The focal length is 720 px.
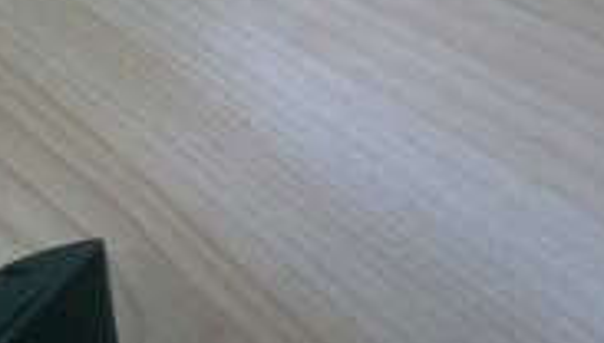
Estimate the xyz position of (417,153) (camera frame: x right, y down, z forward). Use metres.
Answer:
(0.020, -0.003, 0.122)

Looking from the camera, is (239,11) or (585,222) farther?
(239,11)

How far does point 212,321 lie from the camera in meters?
0.111

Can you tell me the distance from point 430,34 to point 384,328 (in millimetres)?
58

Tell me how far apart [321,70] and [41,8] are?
0.184 feet

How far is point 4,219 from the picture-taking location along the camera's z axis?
0.405ft

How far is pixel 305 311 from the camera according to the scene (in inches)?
4.32

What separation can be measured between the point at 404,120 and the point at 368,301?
0.111 feet

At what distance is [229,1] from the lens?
0.469ft

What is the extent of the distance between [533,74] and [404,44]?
0.024 meters

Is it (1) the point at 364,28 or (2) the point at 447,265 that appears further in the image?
(1) the point at 364,28

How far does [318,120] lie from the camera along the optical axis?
0.417ft

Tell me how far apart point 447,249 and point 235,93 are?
0.047 m

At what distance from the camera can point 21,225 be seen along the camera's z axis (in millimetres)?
122

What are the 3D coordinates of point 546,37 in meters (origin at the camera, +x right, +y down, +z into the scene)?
(0.046, -0.025, 0.131)

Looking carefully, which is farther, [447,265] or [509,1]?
[509,1]

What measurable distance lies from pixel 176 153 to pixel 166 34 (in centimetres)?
2.7

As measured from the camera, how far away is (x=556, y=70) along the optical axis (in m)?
0.128

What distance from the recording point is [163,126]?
0.425 ft

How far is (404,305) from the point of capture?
4.27 inches

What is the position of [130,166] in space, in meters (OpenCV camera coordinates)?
(-0.028, -0.001, 0.126)
